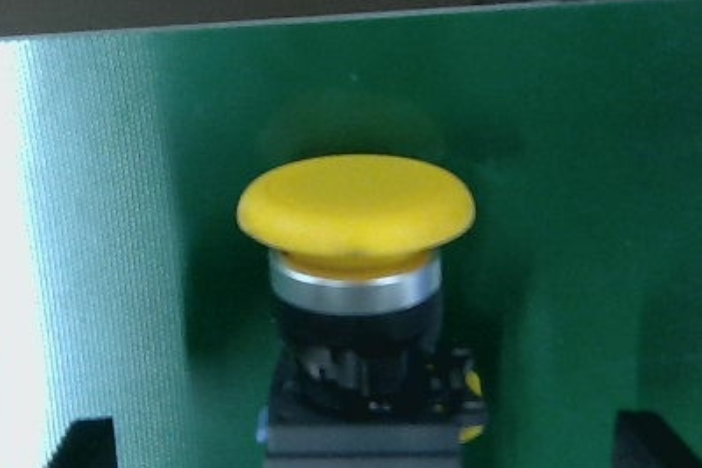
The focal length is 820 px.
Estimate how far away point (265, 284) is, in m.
0.164
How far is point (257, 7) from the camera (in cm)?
22.3
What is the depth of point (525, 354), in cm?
16.3
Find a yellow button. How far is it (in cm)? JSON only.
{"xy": [353, 218], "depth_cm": 13.8}
